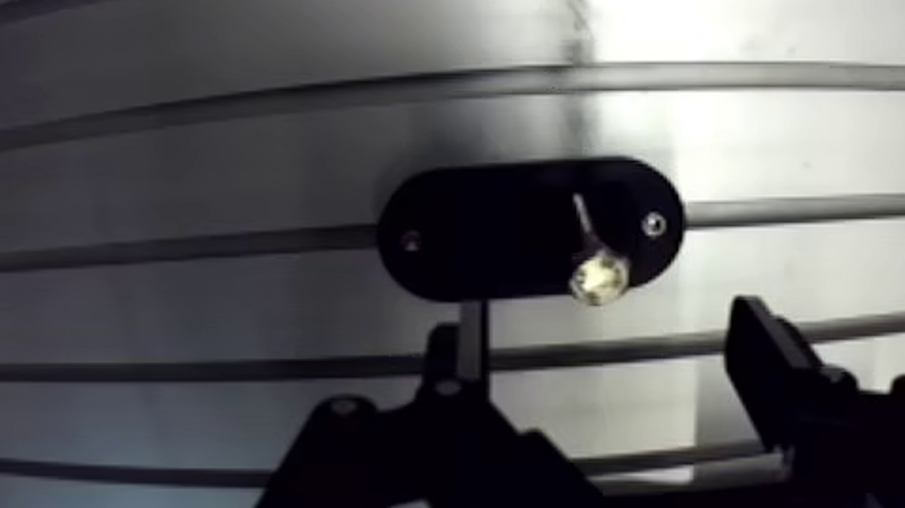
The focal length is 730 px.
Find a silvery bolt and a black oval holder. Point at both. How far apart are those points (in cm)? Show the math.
Silvery bolt: at (592, 263), depth: about 19.9 cm
Black oval holder: at (501, 233), depth: about 24.2 cm
Offset across the image: about 2.6 cm
Depth offset = 24.2 - 19.9 = 4.3 cm
Distance = sqrt(offset across the image^2 + depth offset^2) = sqrt(2.6^2 + 4.3^2) = 5.0 cm
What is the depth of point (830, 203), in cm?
25.5
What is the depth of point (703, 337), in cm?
27.0
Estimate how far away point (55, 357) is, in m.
0.264
